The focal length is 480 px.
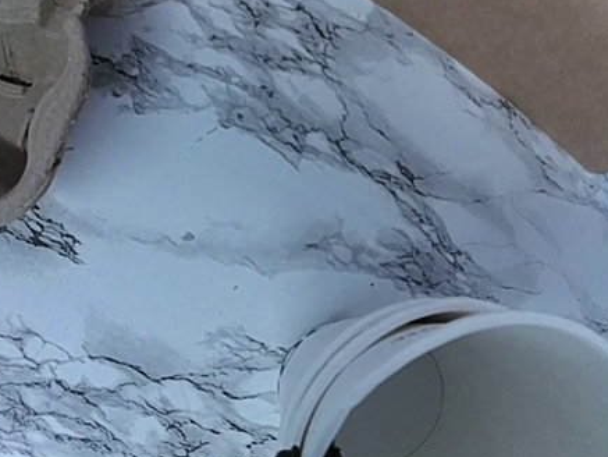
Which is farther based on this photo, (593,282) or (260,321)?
(593,282)

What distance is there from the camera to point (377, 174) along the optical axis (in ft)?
0.85

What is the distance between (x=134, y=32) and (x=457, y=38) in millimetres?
186

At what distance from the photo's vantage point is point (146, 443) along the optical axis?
21.0 centimetres

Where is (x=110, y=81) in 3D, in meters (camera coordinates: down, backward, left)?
(-0.078, -0.233, 0.103)

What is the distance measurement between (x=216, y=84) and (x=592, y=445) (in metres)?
0.23

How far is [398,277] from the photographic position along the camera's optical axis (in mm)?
252

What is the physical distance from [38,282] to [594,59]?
11.79 inches

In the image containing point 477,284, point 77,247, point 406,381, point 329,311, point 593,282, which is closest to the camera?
point 406,381

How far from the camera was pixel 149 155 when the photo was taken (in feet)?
0.76

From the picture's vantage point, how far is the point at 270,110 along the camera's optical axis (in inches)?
9.84

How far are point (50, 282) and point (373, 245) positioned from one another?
0.545ft

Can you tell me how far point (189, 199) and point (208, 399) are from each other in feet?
0.32

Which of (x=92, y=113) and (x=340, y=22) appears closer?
(x=92, y=113)

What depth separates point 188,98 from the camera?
24.1 centimetres

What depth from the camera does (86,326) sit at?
0.21 meters

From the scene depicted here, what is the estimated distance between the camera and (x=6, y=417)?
7.70 inches

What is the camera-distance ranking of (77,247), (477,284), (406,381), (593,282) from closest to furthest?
(406,381)
(77,247)
(477,284)
(593,282)

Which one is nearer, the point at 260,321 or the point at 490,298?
the point at 260,321

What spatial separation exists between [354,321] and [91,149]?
0.16 metres

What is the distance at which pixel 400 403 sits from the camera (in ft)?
0.61

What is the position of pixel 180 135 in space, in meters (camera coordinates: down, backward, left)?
(-0.047, -0.237, 0.063)

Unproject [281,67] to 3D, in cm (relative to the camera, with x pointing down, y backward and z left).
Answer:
(-8.9, -25.5, 1.2)
